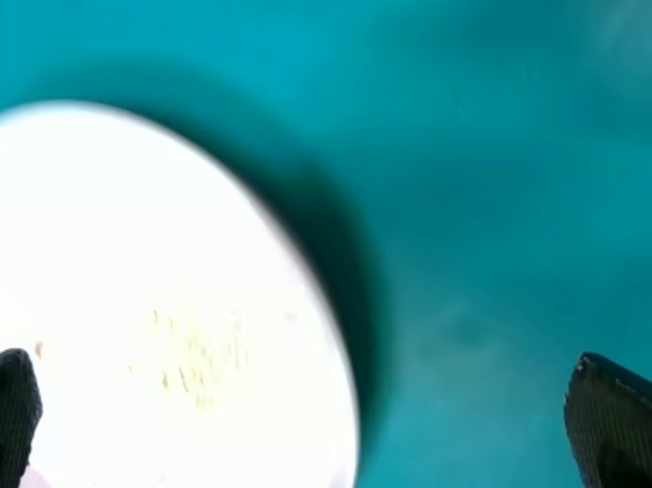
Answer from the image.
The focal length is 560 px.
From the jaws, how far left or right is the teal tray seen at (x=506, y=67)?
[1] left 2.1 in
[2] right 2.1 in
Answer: 2
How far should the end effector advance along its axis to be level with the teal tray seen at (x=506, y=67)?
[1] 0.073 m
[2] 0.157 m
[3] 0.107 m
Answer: 1
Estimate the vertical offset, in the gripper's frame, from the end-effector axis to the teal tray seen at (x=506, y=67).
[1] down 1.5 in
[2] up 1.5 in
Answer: 2
